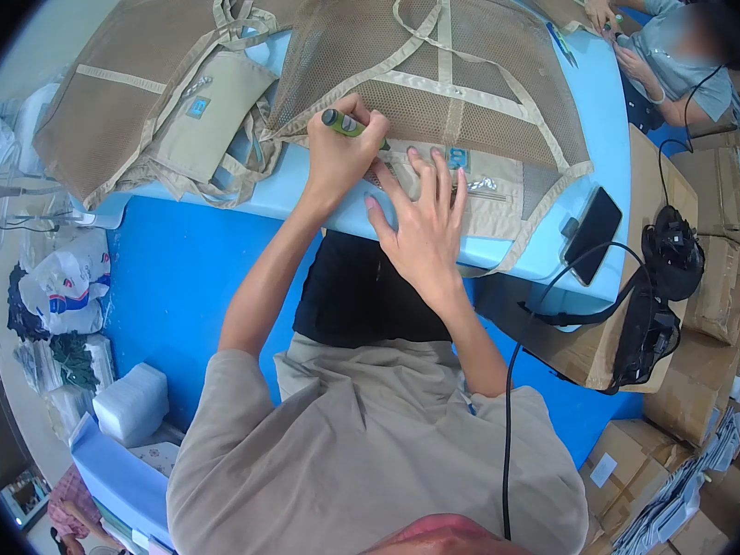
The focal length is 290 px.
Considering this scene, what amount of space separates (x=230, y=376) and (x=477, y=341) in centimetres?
32.6

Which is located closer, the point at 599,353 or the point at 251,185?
the point at 251,185

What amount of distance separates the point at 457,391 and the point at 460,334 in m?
0.220

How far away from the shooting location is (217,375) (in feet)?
0.972

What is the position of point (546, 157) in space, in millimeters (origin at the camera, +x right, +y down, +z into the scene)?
(243, -169, 313)

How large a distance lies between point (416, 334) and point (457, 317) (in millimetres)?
211

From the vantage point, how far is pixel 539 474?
0.221 metres

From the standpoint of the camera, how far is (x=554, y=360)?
0.539 metres

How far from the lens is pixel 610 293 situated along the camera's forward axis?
1.185ft

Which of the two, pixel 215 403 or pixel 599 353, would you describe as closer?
pixel 215 403

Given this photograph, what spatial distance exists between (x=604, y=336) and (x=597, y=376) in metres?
0.088

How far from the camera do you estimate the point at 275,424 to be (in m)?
0.288

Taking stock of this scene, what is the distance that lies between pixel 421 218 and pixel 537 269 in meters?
0.198

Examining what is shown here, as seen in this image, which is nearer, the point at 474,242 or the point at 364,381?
the point at 474,242

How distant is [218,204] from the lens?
341 mm

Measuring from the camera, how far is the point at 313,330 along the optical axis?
0.521m

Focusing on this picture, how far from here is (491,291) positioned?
36.63 inches

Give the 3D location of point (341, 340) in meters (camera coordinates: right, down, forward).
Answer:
(-0.053, 0.116, 0.518)

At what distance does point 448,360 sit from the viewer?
20.79 inches

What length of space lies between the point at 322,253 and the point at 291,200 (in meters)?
0.215

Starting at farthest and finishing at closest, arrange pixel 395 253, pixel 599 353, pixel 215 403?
1. pixel 599 353
2. pixel 395 253
3. pixel 215 403

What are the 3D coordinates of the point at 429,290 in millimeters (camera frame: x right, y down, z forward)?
(72, 16, 342)

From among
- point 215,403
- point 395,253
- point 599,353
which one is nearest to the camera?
point 215,403
